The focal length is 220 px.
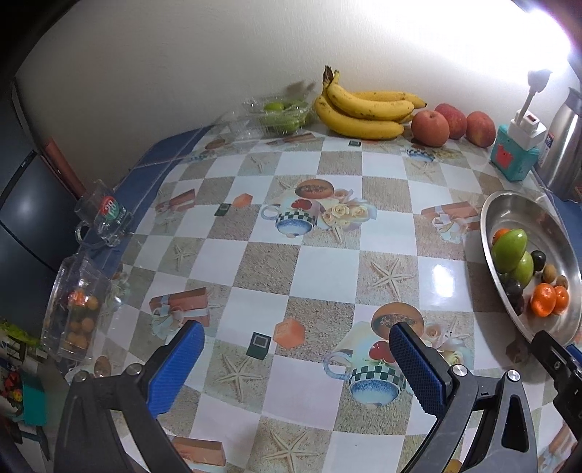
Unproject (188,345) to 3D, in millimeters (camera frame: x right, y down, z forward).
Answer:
(-48, 41, 88)

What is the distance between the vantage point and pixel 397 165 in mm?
295

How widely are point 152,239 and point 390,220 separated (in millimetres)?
357

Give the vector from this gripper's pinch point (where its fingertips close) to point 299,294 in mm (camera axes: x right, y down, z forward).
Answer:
(5, 4, 94)

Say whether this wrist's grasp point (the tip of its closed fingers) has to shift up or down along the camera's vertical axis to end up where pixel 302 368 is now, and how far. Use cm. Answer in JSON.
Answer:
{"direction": "down", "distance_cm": 6.7}

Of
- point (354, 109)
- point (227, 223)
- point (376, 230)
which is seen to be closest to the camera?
point (376, 230)

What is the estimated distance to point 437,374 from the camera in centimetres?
6.2

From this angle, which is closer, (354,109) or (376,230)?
(376,230)

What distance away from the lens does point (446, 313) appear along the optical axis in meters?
0.182

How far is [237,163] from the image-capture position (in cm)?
36.3

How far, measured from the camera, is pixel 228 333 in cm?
21.4

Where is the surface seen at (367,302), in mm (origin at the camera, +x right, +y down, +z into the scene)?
(71, 45, 207)

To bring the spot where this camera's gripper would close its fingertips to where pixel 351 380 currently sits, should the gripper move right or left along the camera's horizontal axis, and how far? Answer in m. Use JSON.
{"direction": "right", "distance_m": 0.050}

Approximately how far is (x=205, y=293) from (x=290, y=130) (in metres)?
0.331

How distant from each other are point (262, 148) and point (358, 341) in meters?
0.355

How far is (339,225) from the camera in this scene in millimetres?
260

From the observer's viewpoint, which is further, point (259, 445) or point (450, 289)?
point (450, 289)

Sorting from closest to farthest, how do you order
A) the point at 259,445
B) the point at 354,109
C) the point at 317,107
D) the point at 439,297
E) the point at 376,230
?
the point at 259,445 → the point at 439,297 → the point at 376,230 → the point at 354,109 → the point at 317,107

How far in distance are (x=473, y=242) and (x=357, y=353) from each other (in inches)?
7.80

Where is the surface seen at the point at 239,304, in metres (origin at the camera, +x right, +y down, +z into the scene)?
(-0.059, 0.052, 0.230)

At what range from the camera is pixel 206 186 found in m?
0.351

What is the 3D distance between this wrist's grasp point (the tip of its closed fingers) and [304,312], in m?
0.086

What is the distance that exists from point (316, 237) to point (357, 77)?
0.393 m

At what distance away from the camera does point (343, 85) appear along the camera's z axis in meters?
0.377

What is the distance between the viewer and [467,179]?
0.858 ft

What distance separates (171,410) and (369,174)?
393 millimetres
